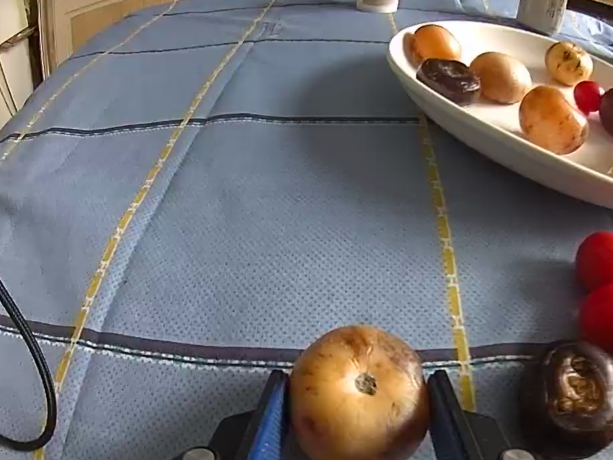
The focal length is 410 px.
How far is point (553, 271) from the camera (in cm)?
17.5
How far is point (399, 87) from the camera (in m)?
0.28
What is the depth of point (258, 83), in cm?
27.8
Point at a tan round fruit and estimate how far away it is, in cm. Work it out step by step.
Pixel: (359, 399)
Edges: (289, 417), (426, 383)
Span in pixels = √((426 − 289)² + (417 − 383)²) = 141 px
Real span ≈ 3.9 cm
Distance = focal length × real span ÷ span in pixels = 410 × 3.9 ÷ 141 = 11.3 cm
